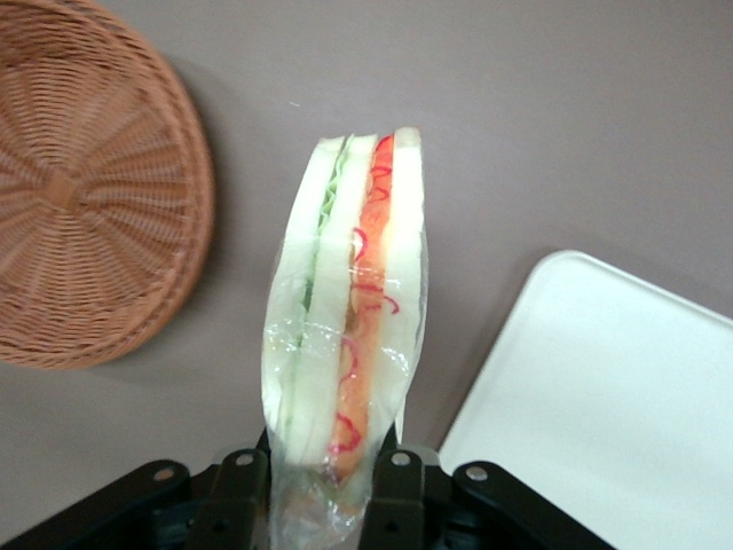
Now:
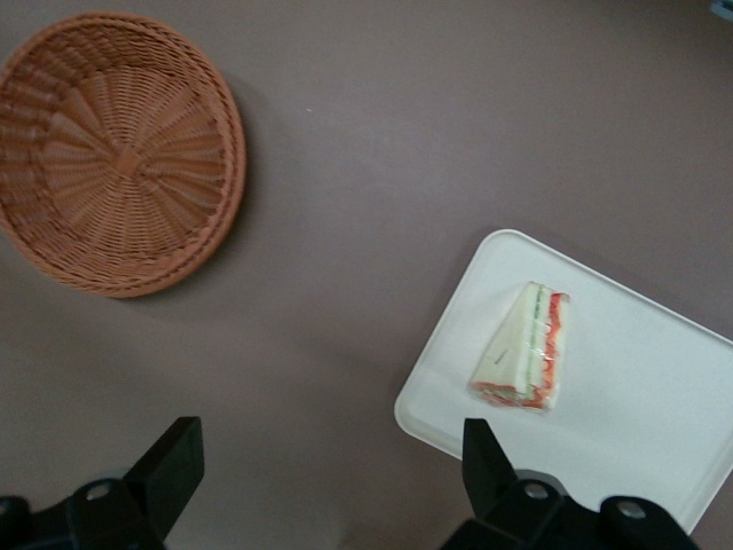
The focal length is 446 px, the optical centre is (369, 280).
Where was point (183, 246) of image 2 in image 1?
[145, 294]
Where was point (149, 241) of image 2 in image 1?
[101, 289]
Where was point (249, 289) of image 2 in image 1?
[234, 342]
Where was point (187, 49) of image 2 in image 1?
[117, 31]
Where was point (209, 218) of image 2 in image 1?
[174, 256]
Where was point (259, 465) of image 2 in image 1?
out of view
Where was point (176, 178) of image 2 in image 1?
[127, 206]
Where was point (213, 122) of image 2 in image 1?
[167, 128]
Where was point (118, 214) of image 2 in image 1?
[57, 257]
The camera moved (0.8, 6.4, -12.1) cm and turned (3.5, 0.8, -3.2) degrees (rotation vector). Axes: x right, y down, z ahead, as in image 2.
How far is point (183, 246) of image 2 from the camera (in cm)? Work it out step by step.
Match in image 1: (145, 294)
Lens distortion: small
With the camera's turn undone = (145, 294) rotated by (-3.5, -0.8, 3.2) degrees = (135, 309)
Shift in y = 309 - 246 = 63 px
Pixels from centre = 309 - 280 = 29 px
Depth = (focal length · move down - pixels from centre · move ahead) / shift = (446 · 6.4 - 29 · (-12.1)) / 63 = (2854.4 - (-350.9)) / 63 = 3205.3 / 63 = 50.9 cm
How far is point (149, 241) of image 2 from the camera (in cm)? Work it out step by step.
Match in image 1: (101, 289)
Lens distortion: small
With the camera's turn undone = (101, 289) rotated by (-3.5, -0.8, 3.2) degrees = (91, 301)
Shift in y = 301 - 241 = 60 px
Pixels from centre = 301 - 280 = 21 px
Depth = (focal length · move down - pixels from centre · move ahead) / shift = (446 · 6.4 - 21 · (-12.1)) / 60 = (2854.4 - (-254.1)) / 60 = 3108.5 / 60 = 51.8 cm
